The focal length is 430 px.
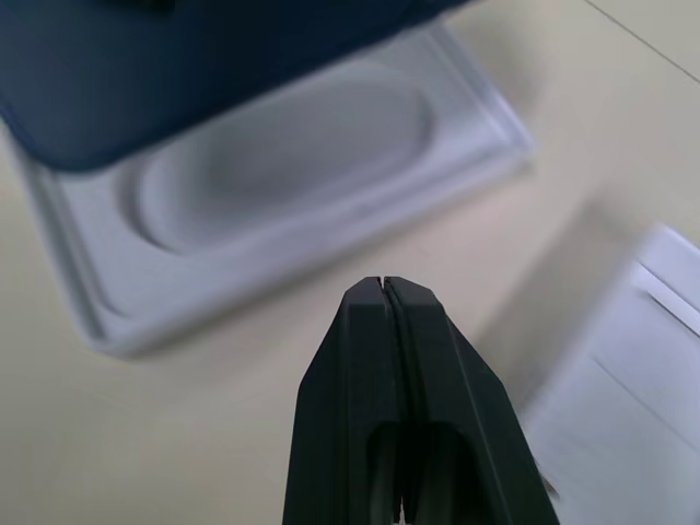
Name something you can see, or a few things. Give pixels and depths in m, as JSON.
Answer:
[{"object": "white box", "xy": [633, 377], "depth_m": 0.160}]

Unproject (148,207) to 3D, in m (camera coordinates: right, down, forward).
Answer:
(-0.076, -0.021, 0.167)

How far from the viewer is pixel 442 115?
0.20m

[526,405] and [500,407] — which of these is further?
[526,405]

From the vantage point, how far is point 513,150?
197mm

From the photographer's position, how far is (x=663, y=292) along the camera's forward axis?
0.17m

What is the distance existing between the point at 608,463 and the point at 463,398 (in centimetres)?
12.8

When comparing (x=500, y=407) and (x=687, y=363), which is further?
(x=687, y=363)

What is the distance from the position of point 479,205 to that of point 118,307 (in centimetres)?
14.8

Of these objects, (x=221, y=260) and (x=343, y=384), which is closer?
(x=343, y=384)

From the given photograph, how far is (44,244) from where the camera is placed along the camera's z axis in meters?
0.16

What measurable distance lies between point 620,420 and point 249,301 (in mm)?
142

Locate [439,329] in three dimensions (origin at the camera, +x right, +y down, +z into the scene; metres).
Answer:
(0.016, 0.011, 0.072)

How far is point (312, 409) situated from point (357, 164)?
13.7cm

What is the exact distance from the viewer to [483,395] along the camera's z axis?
0.06 metres

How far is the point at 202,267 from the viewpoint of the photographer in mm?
161

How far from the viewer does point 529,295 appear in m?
0.17

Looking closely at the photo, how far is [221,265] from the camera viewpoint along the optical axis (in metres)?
0.16
